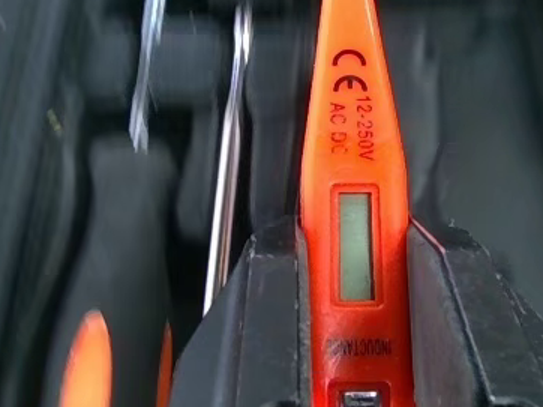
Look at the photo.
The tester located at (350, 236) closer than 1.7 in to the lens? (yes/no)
no

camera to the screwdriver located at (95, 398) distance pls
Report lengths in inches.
~4.5 in

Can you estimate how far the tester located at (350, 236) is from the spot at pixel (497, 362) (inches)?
~1.4 in

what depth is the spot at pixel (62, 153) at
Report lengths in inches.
~5.4 in

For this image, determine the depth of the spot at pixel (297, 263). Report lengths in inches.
~3.0 in

